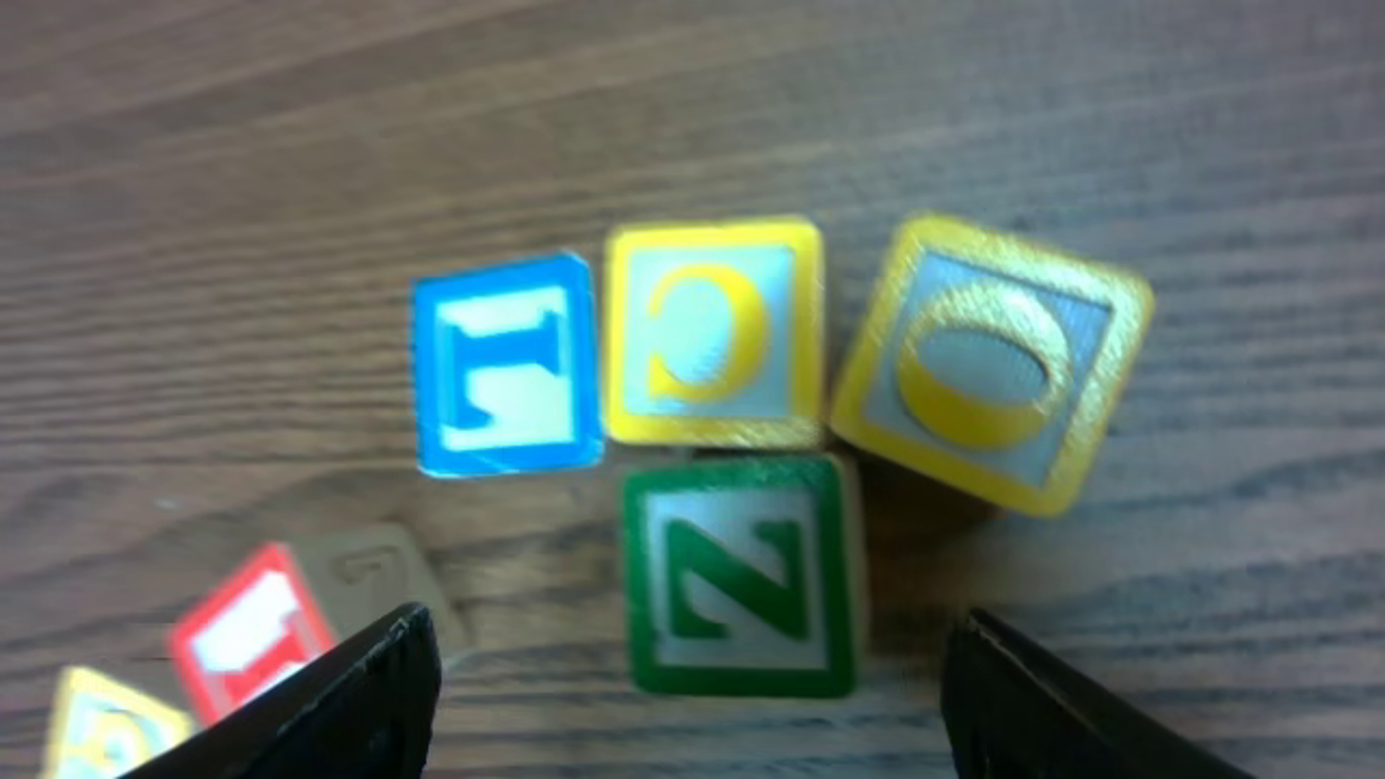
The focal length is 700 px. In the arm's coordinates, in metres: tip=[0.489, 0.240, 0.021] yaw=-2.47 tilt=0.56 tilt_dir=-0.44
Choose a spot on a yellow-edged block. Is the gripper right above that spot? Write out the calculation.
Yellow-edged block: pixel (113, 728)
Going straight down, the gripper lands at: (685, 643)
Offset right in the image ≈ -0.103 m
Offset up in the image ≈ -0.023 m
Image right, in the arm's axes = (cos(yaw), sin(yaw)) = (cos(-2.47), sin(-2.47)) = (-0.783, -0.622)
Image up, in the arm's axes = (-sin(yaw), cos(yaw)) = (0.622, -0.783)
Move = offset right * image right + offset up * image up = -0.103 * (-0.783, -0.622) + (-0.023) * (0.622, -0.783) = (0.066, 0.082) m
New position = tip + move = (0.489, 0.240) + (0.066, 0.082) = (0.555, 0.322) m
Length of the move = sqrt(0.066^2 + 0.082^2) = 0.105 m
Lined up (within 0.02 m)? 0.105 >= 0.02, so no
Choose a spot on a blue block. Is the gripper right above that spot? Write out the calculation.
Blue block: pixel (507, 399)
Going straight down, the gripper lands at: (685, 643)
Offset right in the image ≈ -0.026 m
Offset up in the image ≈ 0.033 m
Image right, in the arm's axes = (cos(yaw), sin(yaw)) = (cos(-2.47), sin(-2.47)) = (-0.783, -0.622)
Image up, in the arm's axes = (-sin(yaw), cos(yaw)) = (0.622, -0.783)
Move = offset right * image right + offset up * image up = -0.026 * (-0.783, -0.622) + 0.033 * (0.622, -0.783) = (0.041, -0.010) m
New position = tip + move = (0.489, 0.240) + (0.041, -0.010) = (0.530, 0.230) m
Length of the move = sqrt(0.041^2 + (-0.010)^2) = 0.042 m
Lined up (within 0.02 m)? 0.042 >= 0.02, so no
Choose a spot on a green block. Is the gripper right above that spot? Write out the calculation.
Green block: pixel (743, 531)
Going straight down, the gripper lands at: (685, 643)
Offset right in the image ≈ 0.009 m
Offset up in the image ≈ 0.016 m
Image right, in the arm's axes = (cos(yaw), sin(yaw)) = (cos(-2.47), sin(-2.47)) = (-0.783, -0.622)
Image up, in the arm's axes = (-sin(yaw), cos(yaw)) = (0.622, -0.783)
Move = offset right * image right + offset up * image up = 0.009 * (-0.783, -0.622) + 0.016 * (0.622, -0.783) = (0.003, -0.018) m
New position = tip + move = (0.489, 0.240) + (0.003, -0.018) = (0.492, 0.222) m
Length of the move = sqrt(0.003^2 + (-0.018)^2) = 0.018 m
Lined up (within 0.02 m)? 0.018 < 0.02, so yes
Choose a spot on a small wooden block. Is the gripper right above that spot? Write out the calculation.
Small wooden block: pixel (1003, 327)
Going straight down, the gripper lands at: (685, 643)
Offset right in the image ≈ 0.041 m
Offset up in the image ≈ 0.042 m
Image right, in the arm's axes = (cos(yaw), sin(yaw)) = (cos(-2.47), sin(-2.47)) = (-0.783, -0.622)
Image up, in the arm's axes = (-sin(yaw), cos(yaw)) = (0.622, -0.783)
Move = offset right * image right + offset up * image up = 0.041 * (-0.783, -0.622) + 0.042 * (0.622, -0.783) = (-0.006, -0.058) m
New position = tip + move = (0.489, 0.240) + (-0.006, -0.058) = (0.483, 0.182) m
Length of the move = sqrt((-0.006)^2 + (-0.058)^2) = 0.058 m
Lined up (within 0.02 m)? 0.058 >= 0.02, so no
